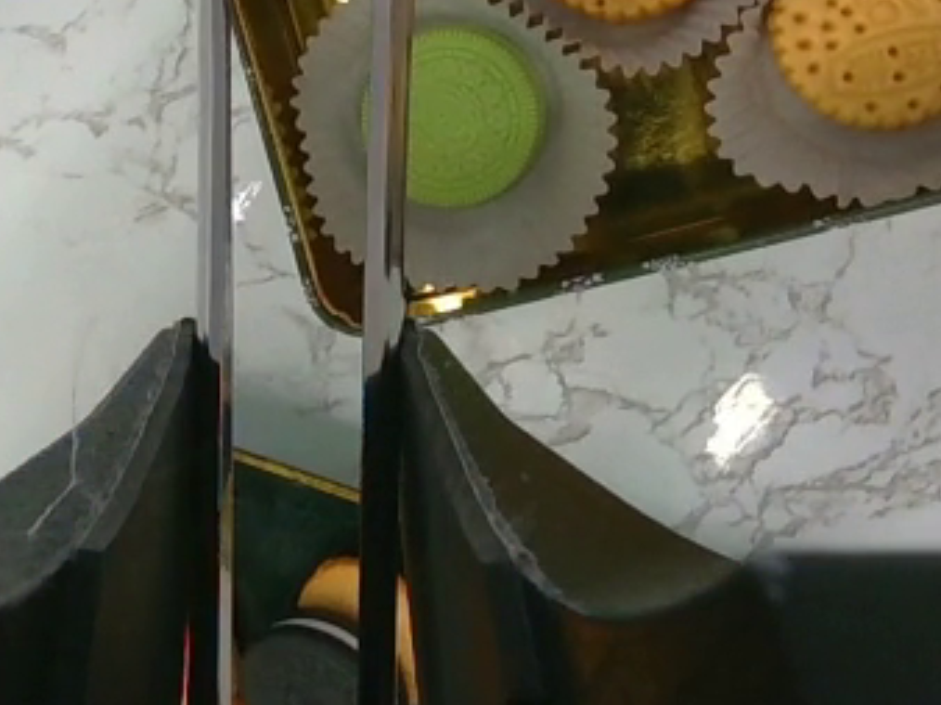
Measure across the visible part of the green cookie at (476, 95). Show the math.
Real size ≈ 4.3 cm
Edge pixels: (476, 29), (476, 204)
Apparent size = 204 - 29 = 175 px
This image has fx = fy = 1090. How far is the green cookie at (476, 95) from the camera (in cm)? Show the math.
Distance from the camera = focal length × real size / apparent size = 1090 × 4.3 / 175 = 26.8 cm
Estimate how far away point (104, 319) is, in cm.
31.6
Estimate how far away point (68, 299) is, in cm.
31.9
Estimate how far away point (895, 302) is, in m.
0.26
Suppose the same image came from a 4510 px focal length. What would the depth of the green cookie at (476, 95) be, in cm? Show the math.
Distance from the camera = focal length × real size / apparent size = 4510 × 4.3 / 175 = 110.8 cm
